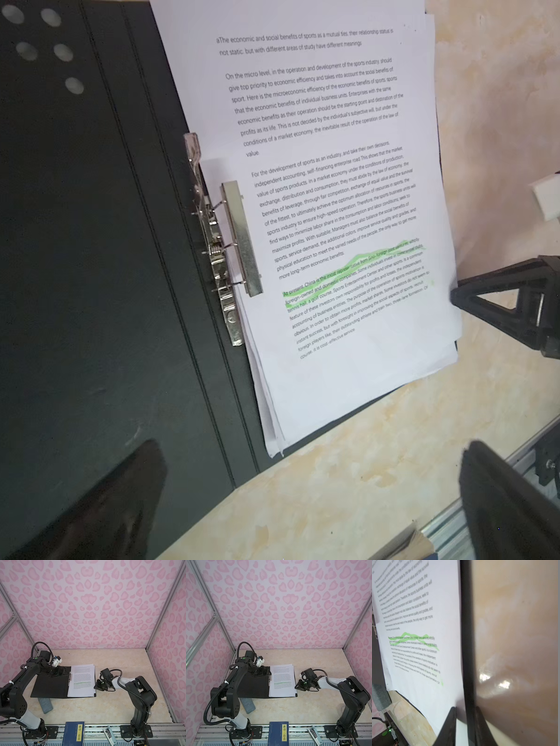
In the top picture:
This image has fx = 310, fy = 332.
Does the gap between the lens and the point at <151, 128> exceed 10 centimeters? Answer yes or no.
yes
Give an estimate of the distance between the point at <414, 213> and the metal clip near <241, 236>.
16.4 centimeters
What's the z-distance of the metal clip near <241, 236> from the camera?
21.9 centimeters
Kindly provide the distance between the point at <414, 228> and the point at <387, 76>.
12.1 centimeters
